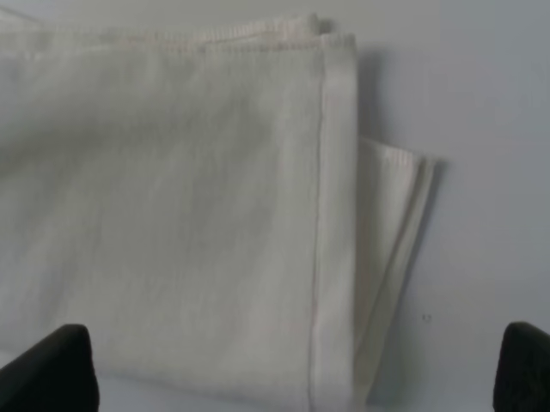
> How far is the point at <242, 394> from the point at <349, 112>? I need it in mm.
Approximately 154 mm.
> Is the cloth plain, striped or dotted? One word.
Plain
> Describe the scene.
A pale, off-white cloth lies folded on a light, plain surface, with another layer of fabric sticking out from under its right side. The cloth has stitched edges and runs out of view on the left. Two dark gripper tips show at the lower left and lower right edges of the photo.
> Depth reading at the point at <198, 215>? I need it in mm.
The camera is 277 mm from the point at <198, 215>.
